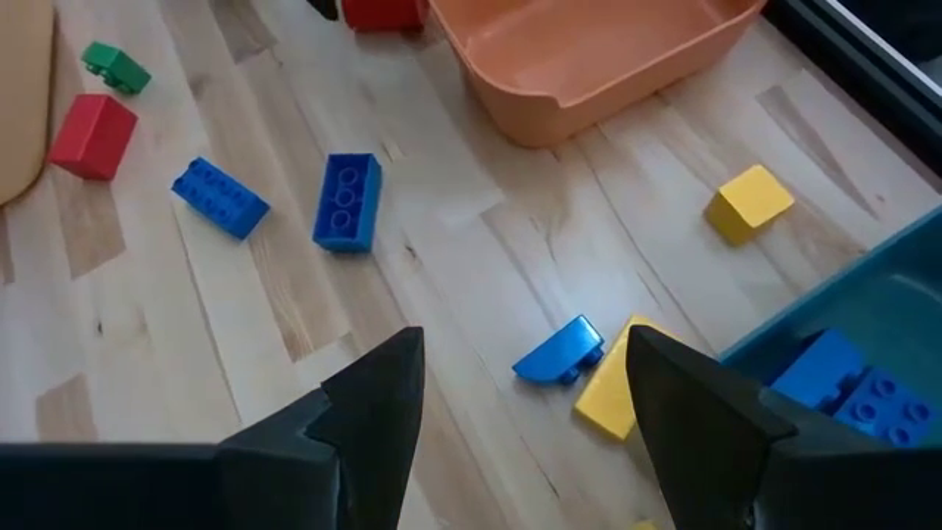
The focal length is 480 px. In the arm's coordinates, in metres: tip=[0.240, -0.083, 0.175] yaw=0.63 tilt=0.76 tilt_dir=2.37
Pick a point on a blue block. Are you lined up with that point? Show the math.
Blue block: pixel (227, 203)
Where the gripper would land if it went straight down: (544, 417)
Offset right in the picture ≈ -0.213 m
Offset up in the picture ≈ 0.143 m
Picture right, in the arm's axes = (cos(yaw), sin(yaw)) = (cos(0.63), sin(0.63)) = (0.808, 0.589)
Picture up, in the arm's axes = (-sin(yaw), cos(yaw)) = (-0.589, 0.808)
Move = offset right · picture right + offset up · picture up = -0.213 · (0.808, 0.589) + 0.143 · (-0.589, 0.808) = (-0.256, -0.010) m
New position = tip + move = (0.240, -0.083) + (-0.256, -0.010) = (-0.016, -0.093) m
Length of the move = √((-0.256)² + (-0.010)²) = 0.256 m
Lined up (within 0.02 m)? 0.256 ≥ 0.02, so no
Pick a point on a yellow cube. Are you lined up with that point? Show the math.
Yellow cube: pixel (754, 199)
Where the gripper would land if it went straight down: (544, 417)
Offset right in the picture ≈ 0.123 m
Offset up in the picture ≈ 0.113 m
Picture right, in the arm's axes = (cos(yaw), sin(yaw)) = (cos(0.63), sin(0.63)) = (0.808, 0.589)
Picture up, in the arm's axes = (-sin(yaw), cos(yaw)) = (-0.589, 0.808)
Move = offset right · picture right + offset up · picture up = 0.123 · (0.808, 0.589) + 0.113 · (-0.589, 0.808) = (0.033, 0.164) m
New position = tip + move = (0.240, -0.083) + (0.033, 0.164) = (0.273, 0.081) m
Length of the move = √(0.033² + 0.164²) = 0.167 m
Lined up (within 0.02 m)? 0.167 ≥ 0.02, so no
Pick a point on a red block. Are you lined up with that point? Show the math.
Red block: pixel (93, 139)
Where the gripper would land if it went straight down: (544, 417)
Offset right in the picture ≈ -0.333 m
Offset up in the picture ≈ 0.204 m
Picture right, in the arm's axes = (cos(yaw), sin(yaw)) = (cos(0.63), sin(0.63)) = (0.808, 0.589)
Picture up, in the arm's axes = (-sin(yaw), cos(yaw)) = (-0.589, 0.808)
Move = offset right · picture right + offset up · picture up = -0.333 · (0.808, 0.589) + 0.204 · (-0.589, 0.808) = (-0.389, -0.031) m
New position = tip + move = (0.240, -0.083) + (-0.389, -0.031) = (-0.149, -0.114) m
Length of the move = √((-0.389)² + (-0.031)²) = 0.390 m
Lined up (within 0.02 m)? 0.390 ≥ 0.02, so no
